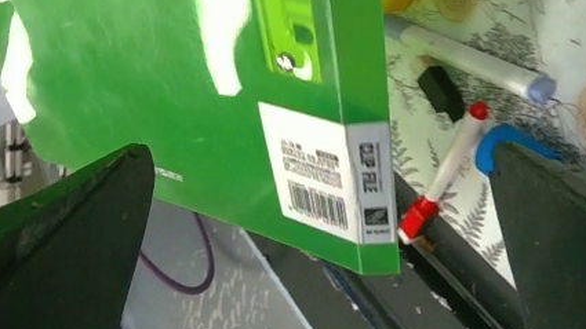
- Give me the side offset to the white marker at (x=510, y=77), measured from the fingertips. A rough figure will do.
- 9 centimeters to the right.
